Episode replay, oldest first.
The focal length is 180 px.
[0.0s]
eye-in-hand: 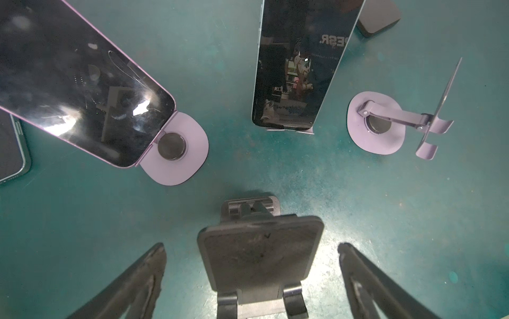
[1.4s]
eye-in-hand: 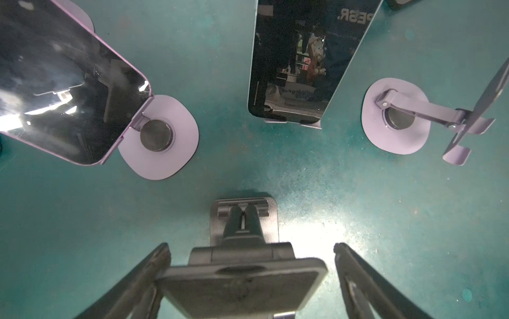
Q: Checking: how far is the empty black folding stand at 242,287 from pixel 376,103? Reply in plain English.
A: Roughly 0.224 m.
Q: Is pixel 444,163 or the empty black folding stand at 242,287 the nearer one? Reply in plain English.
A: Looks like the empty black folding stand at 242,287.
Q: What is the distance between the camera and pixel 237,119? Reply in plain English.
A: Roughly 0.202 m.
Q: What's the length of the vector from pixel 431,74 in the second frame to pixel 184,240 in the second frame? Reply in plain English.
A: The distance is about 0.338 m.
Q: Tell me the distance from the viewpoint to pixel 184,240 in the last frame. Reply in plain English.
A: That's 0.187 m.
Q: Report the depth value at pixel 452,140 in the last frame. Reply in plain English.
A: 0.164 m.
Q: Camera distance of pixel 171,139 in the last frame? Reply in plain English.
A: 0.195 m, roughly.
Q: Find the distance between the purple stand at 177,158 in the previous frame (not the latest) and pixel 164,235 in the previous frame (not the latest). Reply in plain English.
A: 0.085 m
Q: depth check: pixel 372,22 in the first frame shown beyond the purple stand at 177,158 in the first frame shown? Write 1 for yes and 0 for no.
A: 1
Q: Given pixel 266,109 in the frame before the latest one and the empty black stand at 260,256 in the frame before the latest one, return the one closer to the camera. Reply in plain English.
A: Going with the empty black stand at 260,256 in the frame before the latest one.
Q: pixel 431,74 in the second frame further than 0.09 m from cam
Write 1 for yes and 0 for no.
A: 1
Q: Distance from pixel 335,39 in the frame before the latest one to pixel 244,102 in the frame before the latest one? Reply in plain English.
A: ~0.128 m
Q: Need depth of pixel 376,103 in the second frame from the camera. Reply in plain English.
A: Pixel 376,103 in the second frame sits about 0.205 m away.
